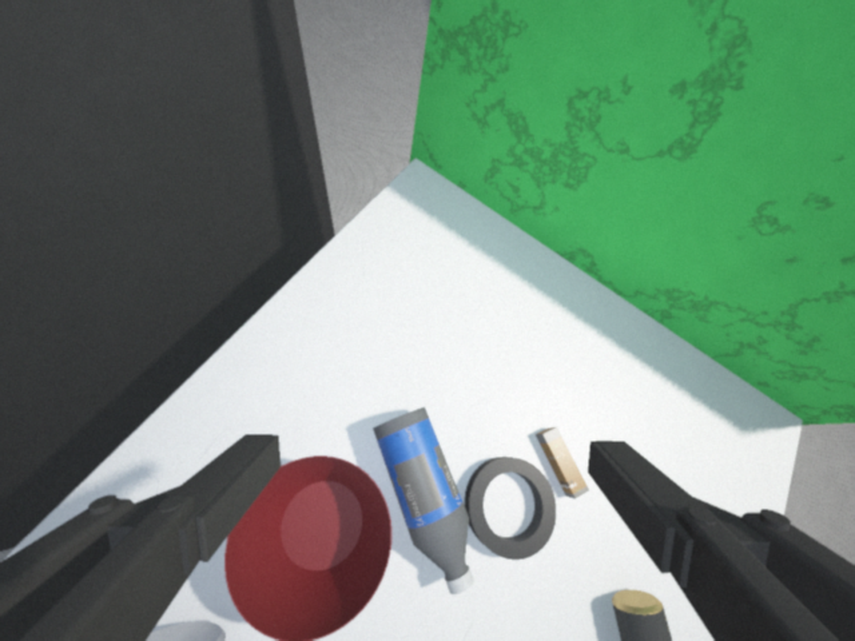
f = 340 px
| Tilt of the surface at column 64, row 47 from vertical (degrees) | 0° |
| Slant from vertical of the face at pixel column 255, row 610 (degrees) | 17° |
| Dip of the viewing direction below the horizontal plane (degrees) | 68° |
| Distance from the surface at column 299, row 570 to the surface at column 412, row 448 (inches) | 7 inches |
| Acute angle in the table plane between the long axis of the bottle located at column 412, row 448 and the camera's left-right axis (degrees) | 67° |
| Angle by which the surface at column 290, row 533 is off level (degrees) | 0° |
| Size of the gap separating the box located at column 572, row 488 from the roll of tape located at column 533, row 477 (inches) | 1 inch |
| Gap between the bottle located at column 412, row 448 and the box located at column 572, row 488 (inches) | 5 inches |
